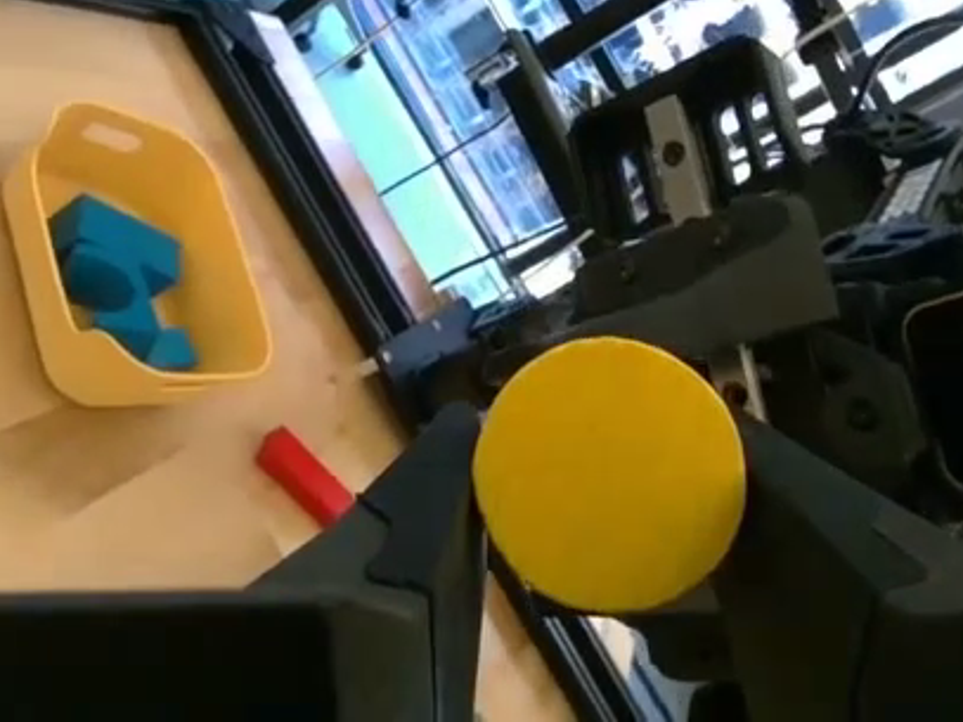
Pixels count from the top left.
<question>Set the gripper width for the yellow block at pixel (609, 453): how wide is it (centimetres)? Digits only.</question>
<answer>2.8</answer>
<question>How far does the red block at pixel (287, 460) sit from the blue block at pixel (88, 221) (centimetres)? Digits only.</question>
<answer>17.6</answer>
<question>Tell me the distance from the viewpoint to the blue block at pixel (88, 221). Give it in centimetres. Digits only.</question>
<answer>38.3</answer>
